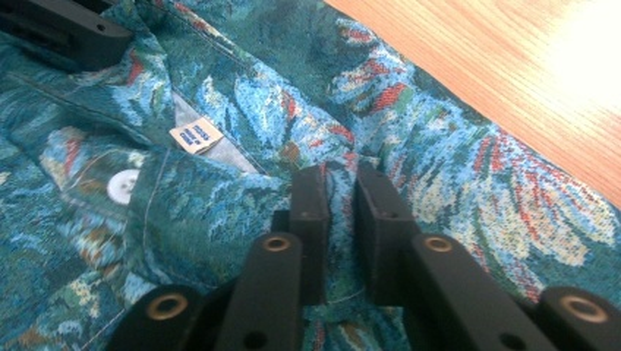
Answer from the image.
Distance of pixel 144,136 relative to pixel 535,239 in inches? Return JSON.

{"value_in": 5.4}

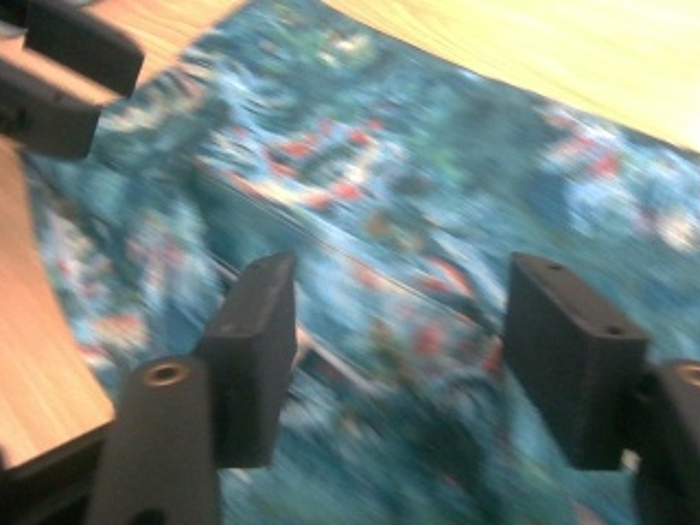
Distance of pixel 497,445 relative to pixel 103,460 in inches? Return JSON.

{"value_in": 5.0}

